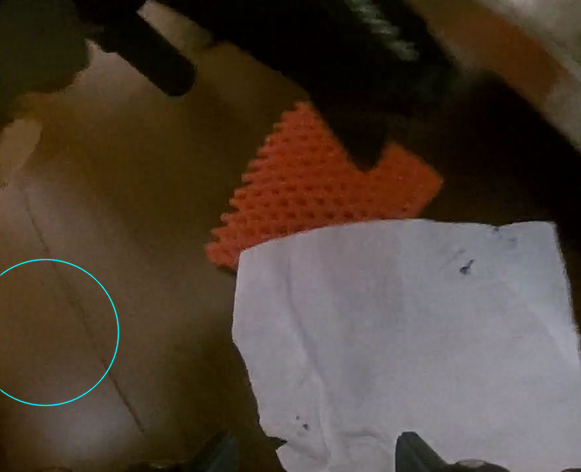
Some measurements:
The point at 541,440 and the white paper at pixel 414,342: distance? 76 millimeters.
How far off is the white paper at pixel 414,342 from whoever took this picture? 208 millimeters.
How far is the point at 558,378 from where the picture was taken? 193 millimeters.
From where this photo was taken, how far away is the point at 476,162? 244 millimeters.
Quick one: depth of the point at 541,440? 185 millimeters.
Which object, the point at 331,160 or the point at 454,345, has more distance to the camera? The point at 331,160.
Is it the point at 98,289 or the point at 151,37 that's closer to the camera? The point at 151,37.
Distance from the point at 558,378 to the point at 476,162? 117 millimeters.
